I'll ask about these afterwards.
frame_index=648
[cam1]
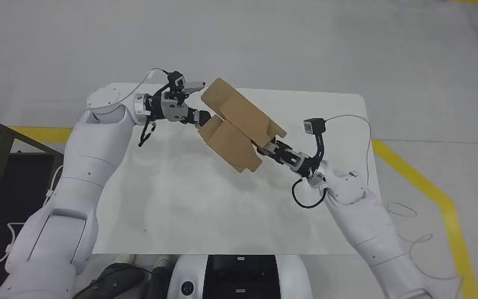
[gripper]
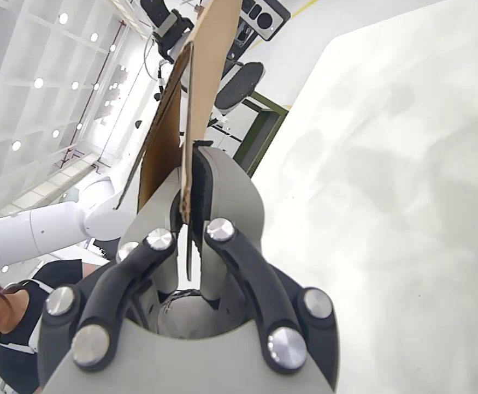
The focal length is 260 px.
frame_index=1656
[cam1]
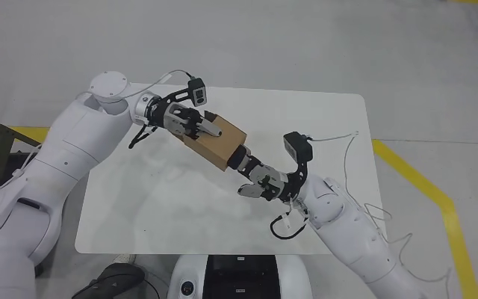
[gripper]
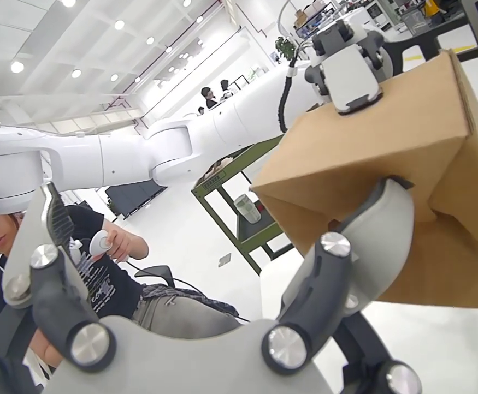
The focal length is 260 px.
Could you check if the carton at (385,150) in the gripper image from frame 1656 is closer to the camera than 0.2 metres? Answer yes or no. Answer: Yes.
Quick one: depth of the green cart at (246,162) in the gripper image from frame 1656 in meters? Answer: Approx. 1.00 metres.
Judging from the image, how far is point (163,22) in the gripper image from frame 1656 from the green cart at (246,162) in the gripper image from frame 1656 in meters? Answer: Approx. 6.15 metres.
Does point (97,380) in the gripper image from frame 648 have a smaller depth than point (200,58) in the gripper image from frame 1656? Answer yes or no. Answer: Yes.
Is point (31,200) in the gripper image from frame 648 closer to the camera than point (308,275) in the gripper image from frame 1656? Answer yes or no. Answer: No.
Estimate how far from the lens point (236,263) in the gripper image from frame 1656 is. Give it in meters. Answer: Approx. 2.17 metres.
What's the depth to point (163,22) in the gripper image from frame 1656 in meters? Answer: Approx. 5.42 metres.
